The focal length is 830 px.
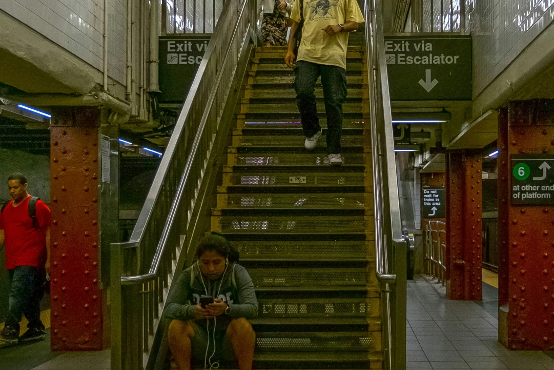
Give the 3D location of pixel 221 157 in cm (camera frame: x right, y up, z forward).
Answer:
(-52, 26, 768)

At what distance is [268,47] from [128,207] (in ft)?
33.5

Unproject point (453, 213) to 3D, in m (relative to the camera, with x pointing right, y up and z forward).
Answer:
(2.82, -0.44, 13.50)

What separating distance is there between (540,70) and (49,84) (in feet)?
13.9

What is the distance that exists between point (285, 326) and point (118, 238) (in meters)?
2.97

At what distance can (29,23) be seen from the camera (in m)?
6.51

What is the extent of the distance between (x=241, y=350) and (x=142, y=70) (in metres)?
5.46

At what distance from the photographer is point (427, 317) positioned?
37.0ft

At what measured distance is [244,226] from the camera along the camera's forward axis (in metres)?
6.94

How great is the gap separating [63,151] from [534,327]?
16.6 ft

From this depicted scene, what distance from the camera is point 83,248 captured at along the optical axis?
27.3 ft

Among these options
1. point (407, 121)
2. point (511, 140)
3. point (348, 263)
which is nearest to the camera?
point (348, 263)

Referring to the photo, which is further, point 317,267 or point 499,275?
point 499,275

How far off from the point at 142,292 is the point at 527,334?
16.1ft

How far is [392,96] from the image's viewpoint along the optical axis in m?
10.1

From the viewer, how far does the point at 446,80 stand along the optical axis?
10.4 meters

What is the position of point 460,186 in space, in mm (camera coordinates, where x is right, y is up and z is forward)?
(2971, -3, 13653)

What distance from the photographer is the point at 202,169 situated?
277 inches

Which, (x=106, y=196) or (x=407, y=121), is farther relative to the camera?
(x=407, y=121)

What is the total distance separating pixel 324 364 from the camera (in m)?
5.70

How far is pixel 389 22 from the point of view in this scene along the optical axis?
901 inches

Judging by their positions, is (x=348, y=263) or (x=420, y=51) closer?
(x=348, y=263)

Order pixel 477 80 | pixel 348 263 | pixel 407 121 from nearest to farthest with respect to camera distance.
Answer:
pixel 348 263 → pixel 477 80 → pixel 407 121
